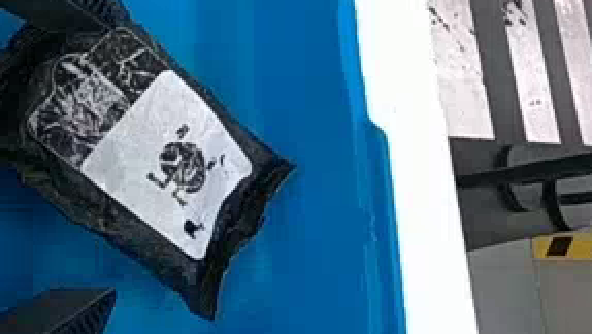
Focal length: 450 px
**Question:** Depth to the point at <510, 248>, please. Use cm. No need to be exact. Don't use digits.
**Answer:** One hundred ninety-four centimetres.

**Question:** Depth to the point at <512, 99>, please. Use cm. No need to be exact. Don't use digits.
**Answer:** Two hundred twenty-three centimetres.

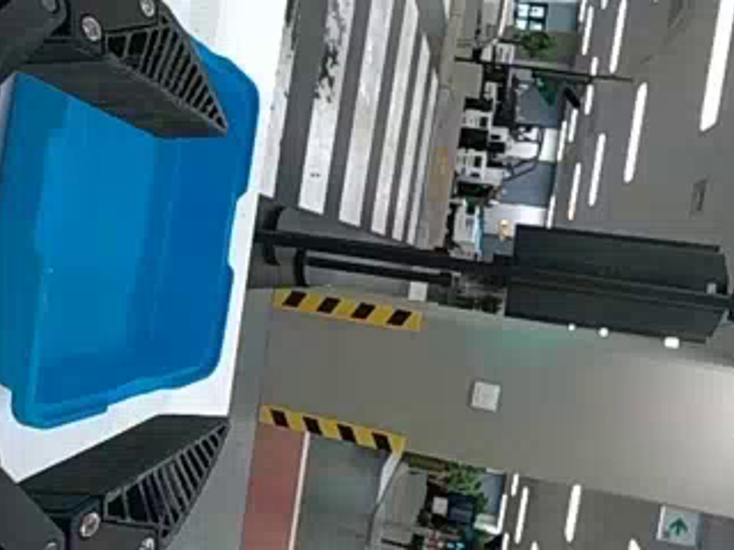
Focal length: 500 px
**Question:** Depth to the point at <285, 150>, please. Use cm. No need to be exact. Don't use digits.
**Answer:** Two hundred fifty-six centimetres.

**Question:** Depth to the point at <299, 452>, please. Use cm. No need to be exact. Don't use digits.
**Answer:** Two hundred eighty-eight centimetres.

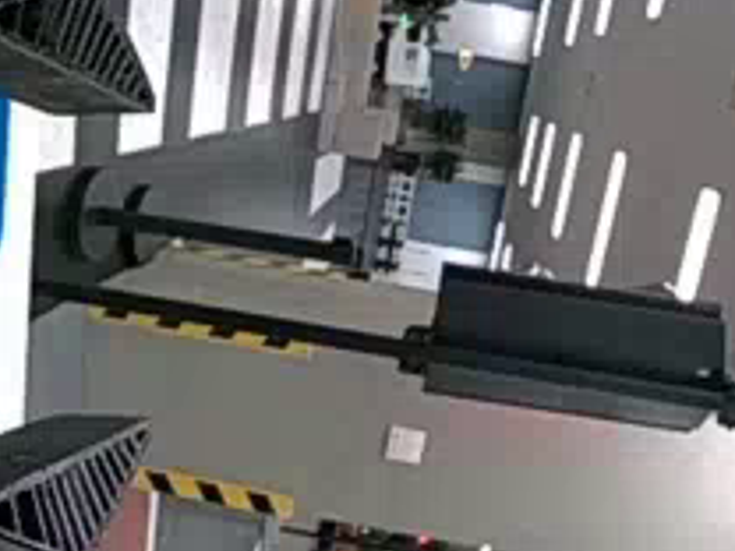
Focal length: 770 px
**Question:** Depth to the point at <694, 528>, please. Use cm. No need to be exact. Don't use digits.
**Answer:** Two hundred sixty-five centimetres.

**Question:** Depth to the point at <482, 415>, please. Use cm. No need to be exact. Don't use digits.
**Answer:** Two hundred sixty-three centimetres.

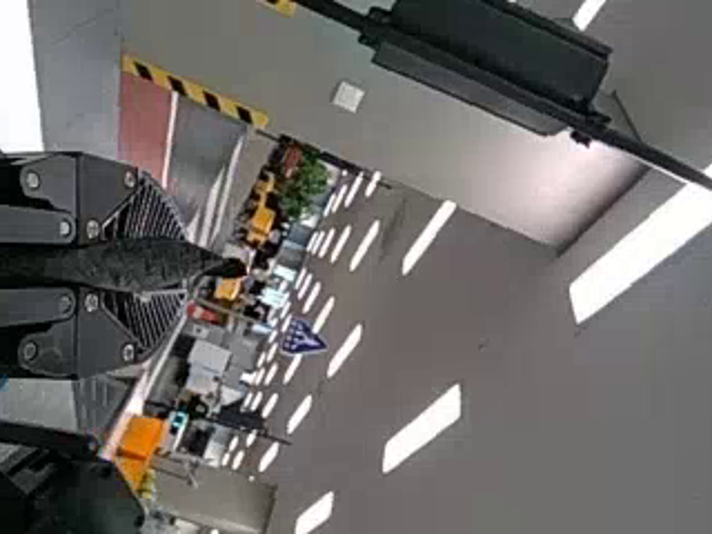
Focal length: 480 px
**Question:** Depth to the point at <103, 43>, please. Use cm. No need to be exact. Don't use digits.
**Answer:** Two hundred twenty-six centimetres.

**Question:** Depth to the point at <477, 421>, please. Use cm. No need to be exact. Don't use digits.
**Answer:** Three hundred seventeen centimetres.

